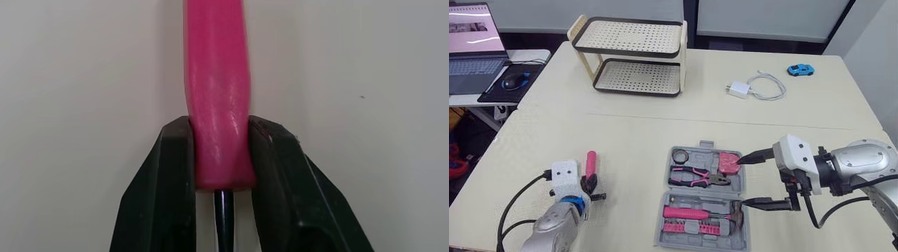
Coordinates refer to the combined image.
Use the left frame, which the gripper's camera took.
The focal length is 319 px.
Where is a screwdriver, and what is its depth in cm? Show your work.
Location: (213, 47)
Edge pixels: (189, 115), (247, 112)
Size in pixels = sqrt((247 - 189)^2 + (115 - 112)^2) = 58 px
True size ≈ 1.6 cm
Distance from the camera = focal length * true size / size in pixels = 319 * 1.6 / 58 = 8.8 cm
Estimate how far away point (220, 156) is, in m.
0.082
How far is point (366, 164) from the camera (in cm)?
10.3
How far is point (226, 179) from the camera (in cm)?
8.0
